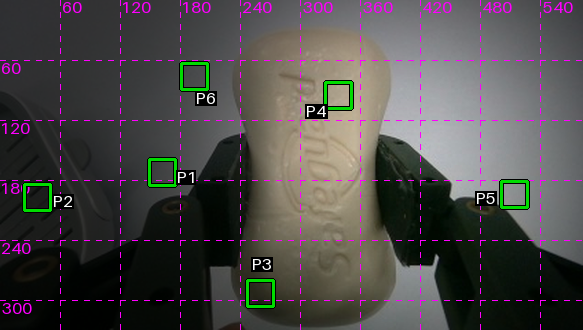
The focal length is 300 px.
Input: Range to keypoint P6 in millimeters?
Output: ~225 millimetres
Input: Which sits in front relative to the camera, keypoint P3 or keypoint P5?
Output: Keypoint P3
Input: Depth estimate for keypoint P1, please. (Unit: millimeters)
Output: ~207 millimetres
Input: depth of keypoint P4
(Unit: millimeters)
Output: ~80 millimetres
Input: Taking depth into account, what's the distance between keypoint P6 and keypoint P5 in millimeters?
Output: ~245 millimetres
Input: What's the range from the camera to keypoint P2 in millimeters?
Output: ~169 millimetres
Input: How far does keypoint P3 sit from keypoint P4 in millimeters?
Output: ~57 millimetres
